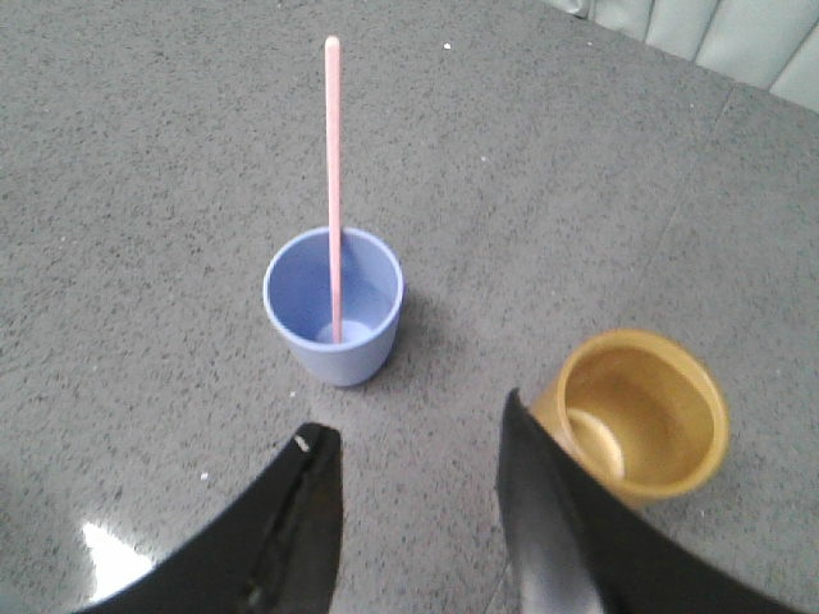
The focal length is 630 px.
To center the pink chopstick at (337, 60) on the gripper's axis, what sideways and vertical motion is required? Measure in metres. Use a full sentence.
Aligning the claw with the pink chopstick at (337, 60) in the end effector's frame takes 0.03 m left and 0.07 m up.

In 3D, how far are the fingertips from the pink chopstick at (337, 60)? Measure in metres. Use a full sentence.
From the end effector fingertips to the pink chopstick at (337, 60) it is 0.20 m.

